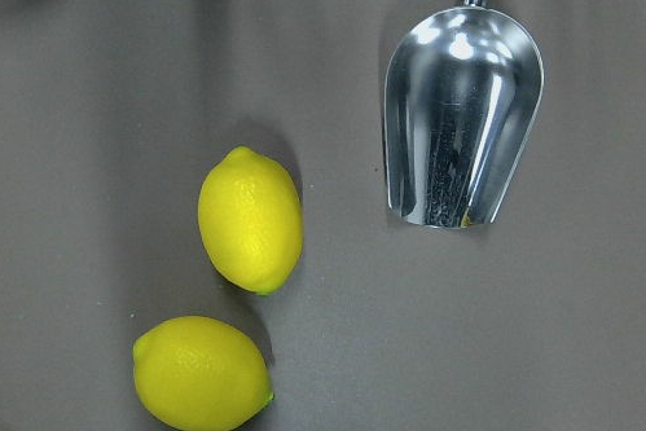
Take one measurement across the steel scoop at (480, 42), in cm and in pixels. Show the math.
True size ≈ 7.9 cm
Opposite edges: (420, 21), (542, 65)
Size in the image = √((542 − 420)² + (65 − 21)²) = 130 px
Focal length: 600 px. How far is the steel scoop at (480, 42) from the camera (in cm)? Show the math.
Distance = focal length × true size ÷ size in the image = 600 × 7.9 ÷ 130 = 36.5 cm
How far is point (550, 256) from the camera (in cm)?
41.3
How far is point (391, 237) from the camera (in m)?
0.41
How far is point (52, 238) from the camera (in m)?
0.41
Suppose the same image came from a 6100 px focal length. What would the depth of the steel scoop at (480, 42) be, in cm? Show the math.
Distance = focal length × true size ÷ size in the image = 6100 × 7.9 ÷ 130 = 370.7 cm
